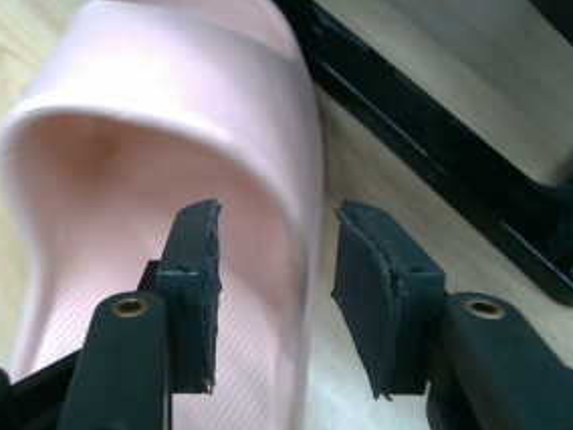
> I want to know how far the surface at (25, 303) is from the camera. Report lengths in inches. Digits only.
6.0
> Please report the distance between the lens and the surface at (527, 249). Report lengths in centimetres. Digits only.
17.9
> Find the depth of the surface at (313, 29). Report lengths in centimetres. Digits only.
21.7
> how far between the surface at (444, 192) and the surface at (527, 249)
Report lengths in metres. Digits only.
0.037
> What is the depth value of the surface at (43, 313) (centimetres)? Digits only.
15.1
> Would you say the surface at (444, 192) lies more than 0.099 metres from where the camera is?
yes
